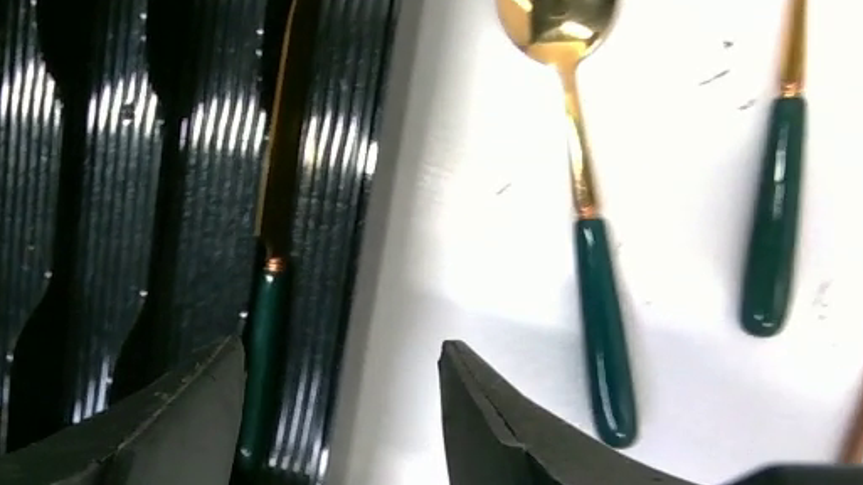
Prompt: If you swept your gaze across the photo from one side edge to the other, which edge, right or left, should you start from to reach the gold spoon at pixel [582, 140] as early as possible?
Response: right

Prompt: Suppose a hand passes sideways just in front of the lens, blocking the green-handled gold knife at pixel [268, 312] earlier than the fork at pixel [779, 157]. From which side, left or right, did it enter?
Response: left

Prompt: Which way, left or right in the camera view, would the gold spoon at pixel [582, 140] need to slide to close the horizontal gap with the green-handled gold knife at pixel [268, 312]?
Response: left

